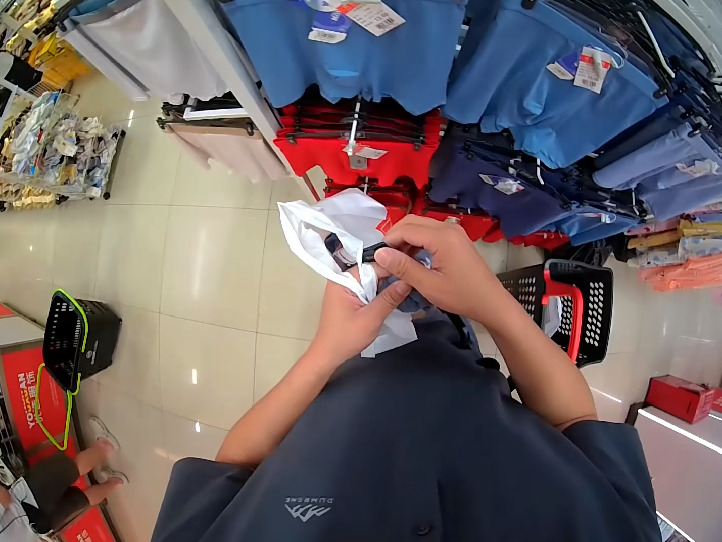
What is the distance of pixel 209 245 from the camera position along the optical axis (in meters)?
1.410

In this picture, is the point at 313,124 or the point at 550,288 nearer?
the point at 313,124

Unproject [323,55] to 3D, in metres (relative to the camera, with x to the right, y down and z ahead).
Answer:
(-0.049, -0.300, 0.356)

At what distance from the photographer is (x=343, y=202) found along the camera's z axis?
0.493 metres

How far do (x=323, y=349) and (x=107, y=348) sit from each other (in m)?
1.773

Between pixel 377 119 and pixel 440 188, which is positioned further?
pixel 440 188

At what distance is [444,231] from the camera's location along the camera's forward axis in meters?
0.276

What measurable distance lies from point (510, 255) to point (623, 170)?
96.1cm

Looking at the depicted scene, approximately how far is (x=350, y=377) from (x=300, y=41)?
435mm

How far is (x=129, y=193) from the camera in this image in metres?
1.435

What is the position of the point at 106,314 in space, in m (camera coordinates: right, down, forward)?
(-1.342, 0.237, 1.228)

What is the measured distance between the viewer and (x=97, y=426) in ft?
4.267

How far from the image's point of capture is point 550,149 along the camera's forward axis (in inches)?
19.90

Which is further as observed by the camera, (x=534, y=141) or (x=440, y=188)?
(x=440, y=188)

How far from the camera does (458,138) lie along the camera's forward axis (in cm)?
61.4

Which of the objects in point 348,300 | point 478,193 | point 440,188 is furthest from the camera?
point 440,188

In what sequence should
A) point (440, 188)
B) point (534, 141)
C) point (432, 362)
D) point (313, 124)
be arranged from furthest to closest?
point (440, 188), point (313, 124), point (534, 141), point (432, 362)

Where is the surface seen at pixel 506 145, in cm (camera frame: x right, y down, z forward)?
(32.0, -27.2, 58.6)

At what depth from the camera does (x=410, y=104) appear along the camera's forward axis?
1.529ft

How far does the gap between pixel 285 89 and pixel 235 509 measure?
565 millimetres

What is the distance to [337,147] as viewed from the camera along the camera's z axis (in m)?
0.629

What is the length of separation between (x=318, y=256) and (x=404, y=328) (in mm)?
141

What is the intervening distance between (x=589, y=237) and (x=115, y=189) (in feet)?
7.849
